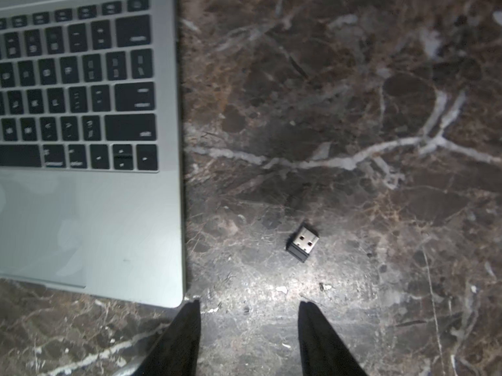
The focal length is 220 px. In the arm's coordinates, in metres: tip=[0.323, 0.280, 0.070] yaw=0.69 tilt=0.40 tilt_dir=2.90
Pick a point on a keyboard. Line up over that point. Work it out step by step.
Keyboard: pixel (45, 86)
Where the gripper would land: (268, 252)
Gap right in the picture ≈ -0.164 m
Gap up in the picture ≈ 0.107 m
Picture right, in the arm's axes = (cos(yaw), sin(yaw)) = (cos(0.69), sin(0.69)) = (0.771, 0.637)
Picture up, in the arm's axes = (-sin(yaw), cos(yaw)) = (-0.637, 0.771)
Move = gap right × picture right + gap up × picture up = -0.164 × (0.771, 0.637) + 0.107 × (-0.637, 0.771) = (-0.195, -0.022) m
Target = tip + move = (0.323, 0.280) + (-0.195, -0.022) = (0.128, 0.258) m
Distance to move = √((-0.195)² + (-0.022)²) = 0.196 m
Already lined up (within 0.02 m)? 0.196 ≥ 0.02, so no
